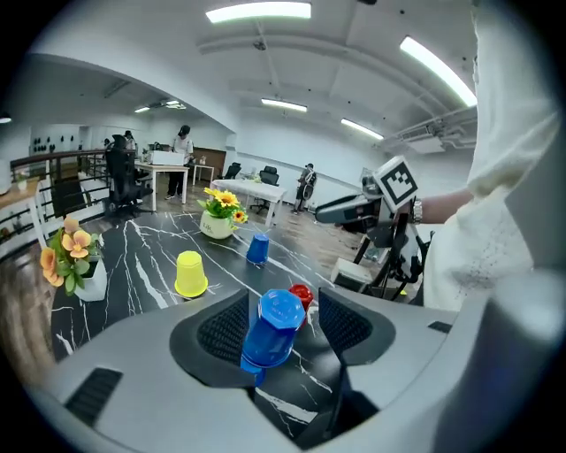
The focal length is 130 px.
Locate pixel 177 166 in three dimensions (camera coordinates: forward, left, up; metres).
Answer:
(2.031, 1.991, 1.102)

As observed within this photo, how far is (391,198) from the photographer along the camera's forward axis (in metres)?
0.181

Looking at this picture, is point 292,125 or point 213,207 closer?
point 213,207

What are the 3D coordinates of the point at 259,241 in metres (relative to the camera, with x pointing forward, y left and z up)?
(0.394, 0.069, -0.051)

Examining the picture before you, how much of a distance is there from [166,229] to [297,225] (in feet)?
9.984

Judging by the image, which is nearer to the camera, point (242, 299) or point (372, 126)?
point (242, 299)

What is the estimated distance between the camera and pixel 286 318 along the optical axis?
3.17 inches

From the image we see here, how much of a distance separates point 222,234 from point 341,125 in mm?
5203

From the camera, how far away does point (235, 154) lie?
466.2 centimetres

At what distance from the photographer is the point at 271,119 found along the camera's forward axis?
13.438 feet

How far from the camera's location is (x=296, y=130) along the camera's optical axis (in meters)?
4.179

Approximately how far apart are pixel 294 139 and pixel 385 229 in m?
5.109

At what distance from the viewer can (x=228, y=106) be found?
126.86 inches

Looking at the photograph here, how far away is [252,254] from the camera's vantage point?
40.4 centimetres

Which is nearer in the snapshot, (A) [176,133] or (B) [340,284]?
(B) [340,284]

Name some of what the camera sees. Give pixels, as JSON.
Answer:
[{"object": "blue cup", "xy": [271, 329]}, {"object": "white vase", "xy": [94, 281]}]

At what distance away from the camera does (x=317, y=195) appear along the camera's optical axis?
490.7 cm

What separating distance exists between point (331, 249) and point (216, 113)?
4.647 meters
